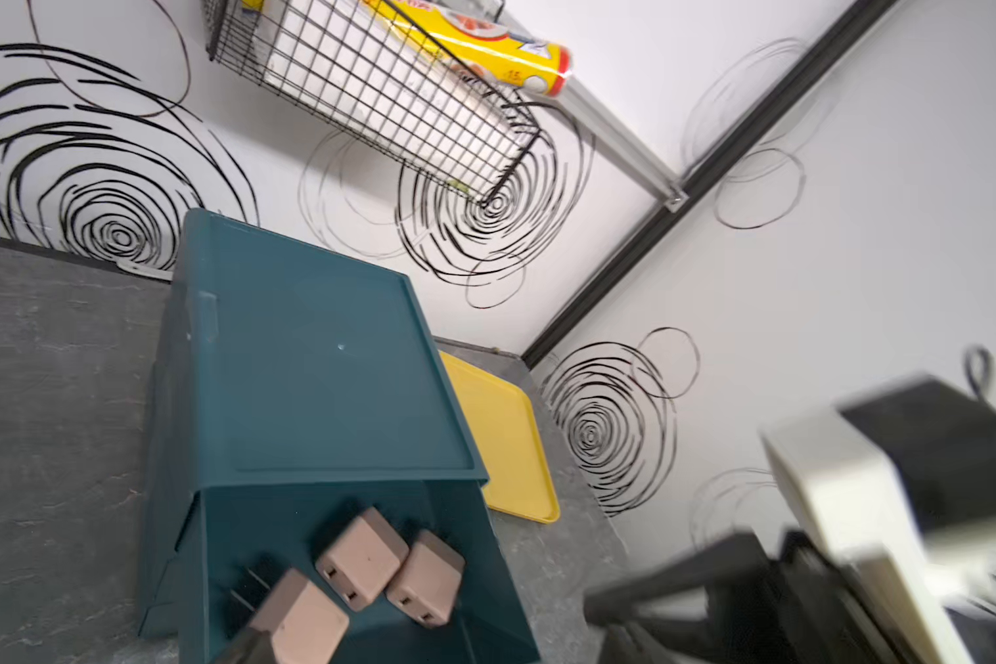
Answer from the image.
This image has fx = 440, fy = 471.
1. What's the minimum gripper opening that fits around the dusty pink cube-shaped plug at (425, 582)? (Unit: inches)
1.7
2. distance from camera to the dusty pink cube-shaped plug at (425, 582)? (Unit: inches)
11.3
